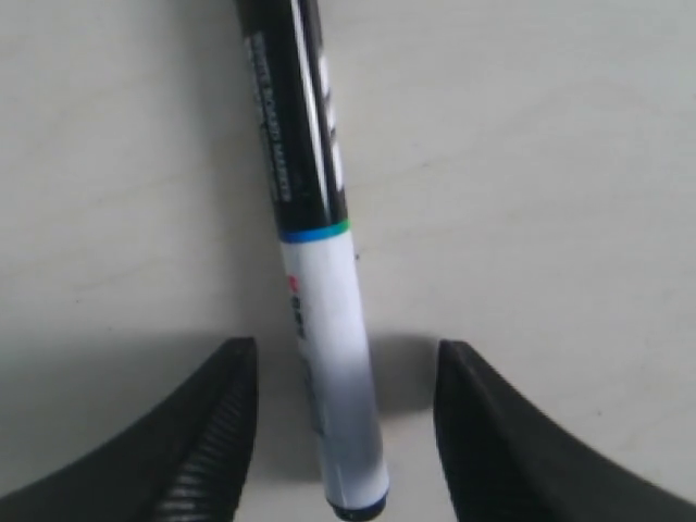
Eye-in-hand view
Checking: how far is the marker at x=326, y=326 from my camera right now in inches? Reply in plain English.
The camera is 4.2 inches from the marker at x=326, y=326.

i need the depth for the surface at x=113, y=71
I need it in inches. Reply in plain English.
The depth is 4.3 inches.

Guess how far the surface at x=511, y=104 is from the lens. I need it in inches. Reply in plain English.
Looks like 4.3 inches.

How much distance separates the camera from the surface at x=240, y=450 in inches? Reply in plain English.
Around 4.1 inches.

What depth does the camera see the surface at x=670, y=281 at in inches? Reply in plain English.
I'd estimate 4.6 inches.

